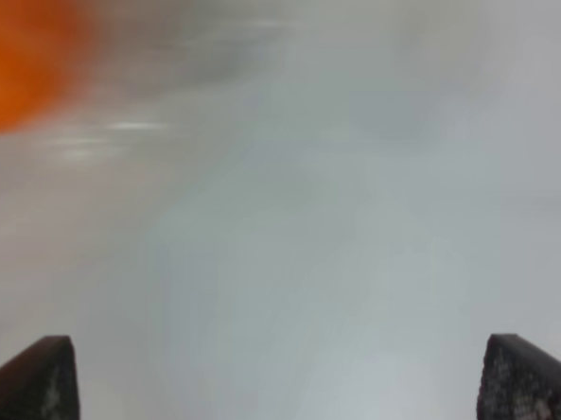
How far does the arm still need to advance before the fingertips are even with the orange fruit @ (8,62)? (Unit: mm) I'd say 103 millimeters.
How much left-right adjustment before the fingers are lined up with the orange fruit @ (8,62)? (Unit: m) 0.088 meters to the left, more or less.
